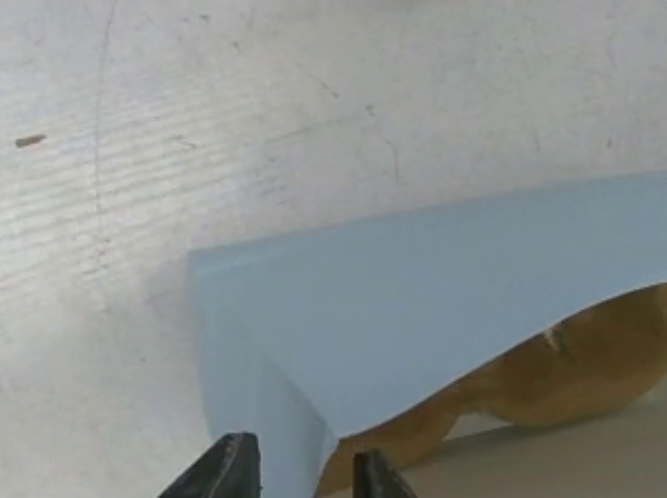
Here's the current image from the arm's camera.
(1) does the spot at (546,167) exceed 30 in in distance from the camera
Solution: no
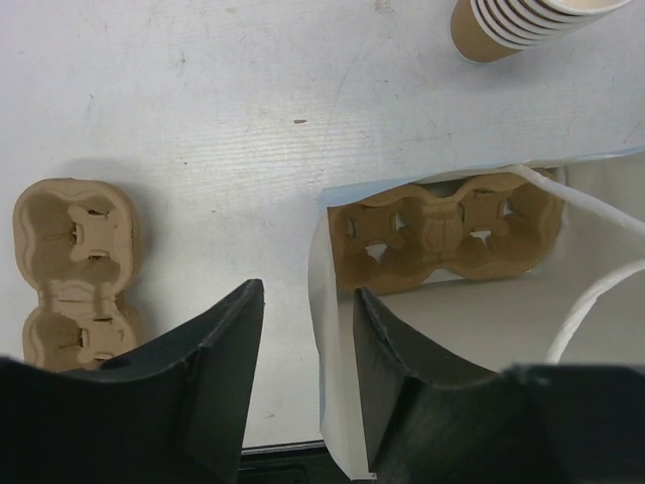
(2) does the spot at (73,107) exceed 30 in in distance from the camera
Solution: no
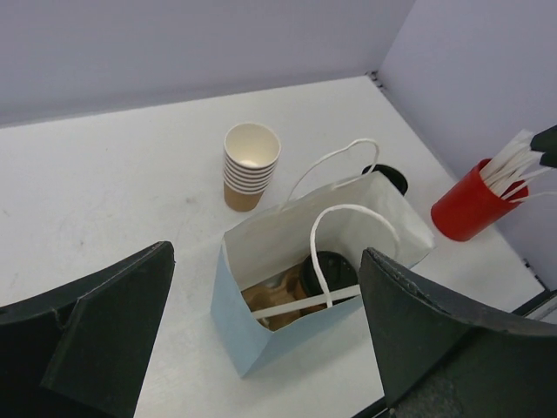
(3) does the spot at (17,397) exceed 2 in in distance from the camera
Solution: yes
